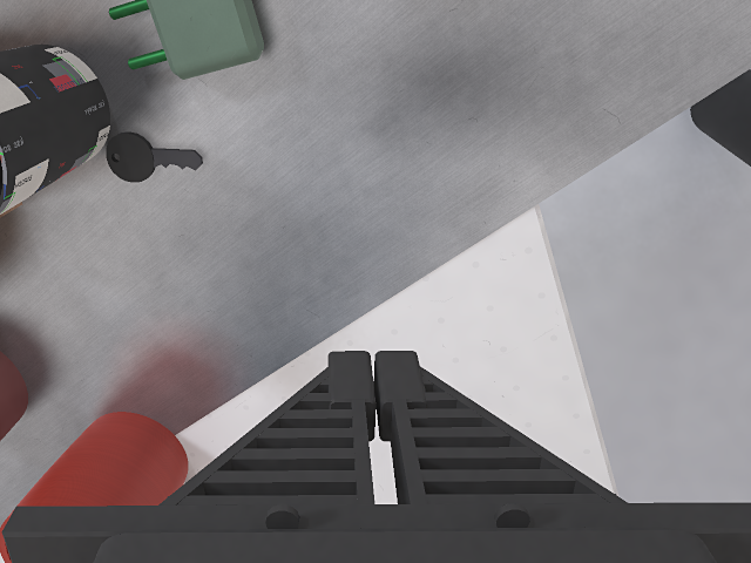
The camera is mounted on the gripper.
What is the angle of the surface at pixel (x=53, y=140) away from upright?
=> ~1 deg
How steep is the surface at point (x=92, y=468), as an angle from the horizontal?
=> ~87 deg
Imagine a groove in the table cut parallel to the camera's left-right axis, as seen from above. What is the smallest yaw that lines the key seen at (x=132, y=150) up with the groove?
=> ~11 deg
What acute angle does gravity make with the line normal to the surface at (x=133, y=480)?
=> ~86 deg
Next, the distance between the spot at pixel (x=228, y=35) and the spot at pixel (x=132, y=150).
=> ~72 millimeters
